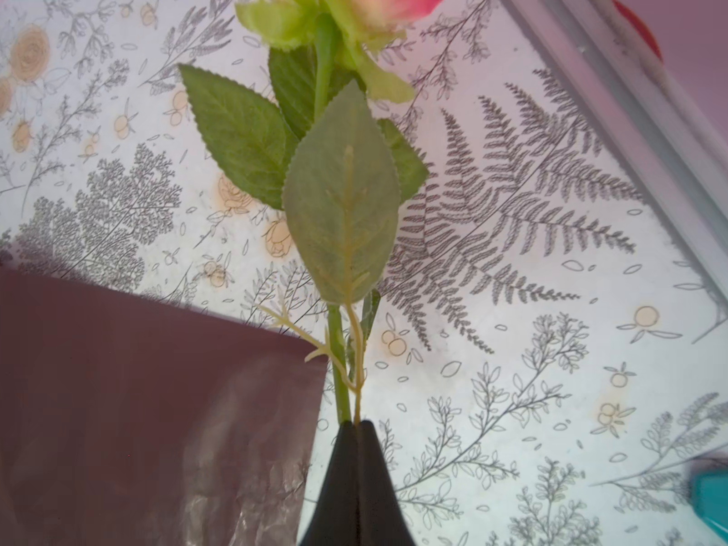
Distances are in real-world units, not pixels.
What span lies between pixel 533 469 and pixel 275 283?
0.494 feet

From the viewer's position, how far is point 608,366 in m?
0.14

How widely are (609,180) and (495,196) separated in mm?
47

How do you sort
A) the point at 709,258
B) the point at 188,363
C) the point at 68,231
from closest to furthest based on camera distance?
the point at 709,258, the point at 188,363, the point at 68,231

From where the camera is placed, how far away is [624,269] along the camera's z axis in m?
0.13

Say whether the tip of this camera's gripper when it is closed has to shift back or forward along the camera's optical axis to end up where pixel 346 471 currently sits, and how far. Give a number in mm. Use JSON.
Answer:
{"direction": "back", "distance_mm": 22}

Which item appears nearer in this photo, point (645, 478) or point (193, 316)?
point (645, 478)

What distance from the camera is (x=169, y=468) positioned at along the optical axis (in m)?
0.18

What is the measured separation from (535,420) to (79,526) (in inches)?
10.72

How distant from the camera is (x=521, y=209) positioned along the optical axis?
0.470 feet

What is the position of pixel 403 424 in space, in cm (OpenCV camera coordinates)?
(1.9, 7.0, 15.4)

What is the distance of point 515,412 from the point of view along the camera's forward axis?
0.470ft

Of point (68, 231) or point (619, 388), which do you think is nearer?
point (619, 388)

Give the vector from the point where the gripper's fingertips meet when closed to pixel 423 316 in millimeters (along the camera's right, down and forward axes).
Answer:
(32, -28, 57)

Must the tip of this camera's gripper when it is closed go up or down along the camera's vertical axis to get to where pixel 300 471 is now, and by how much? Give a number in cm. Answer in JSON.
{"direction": "down", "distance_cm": 5.1}

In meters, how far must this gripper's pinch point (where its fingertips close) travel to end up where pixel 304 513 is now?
0.10

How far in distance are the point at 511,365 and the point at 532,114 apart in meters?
0.11

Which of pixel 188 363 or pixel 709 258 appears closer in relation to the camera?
pixel 709 258

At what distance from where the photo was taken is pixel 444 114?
5.95 inches

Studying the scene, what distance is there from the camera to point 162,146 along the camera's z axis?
0.619 feet

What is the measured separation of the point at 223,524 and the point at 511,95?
0.858 feet

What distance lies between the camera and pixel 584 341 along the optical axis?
137 millimetres

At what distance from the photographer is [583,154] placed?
0.14 metres

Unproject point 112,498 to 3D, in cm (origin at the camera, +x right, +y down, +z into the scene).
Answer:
(-15.7, 13.1, 19.1)

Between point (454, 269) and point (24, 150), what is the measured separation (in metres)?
0.31

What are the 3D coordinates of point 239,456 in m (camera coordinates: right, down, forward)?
(-0.070, 0.096, 0.172)

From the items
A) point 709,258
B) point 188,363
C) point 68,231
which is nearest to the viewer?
point 709,258
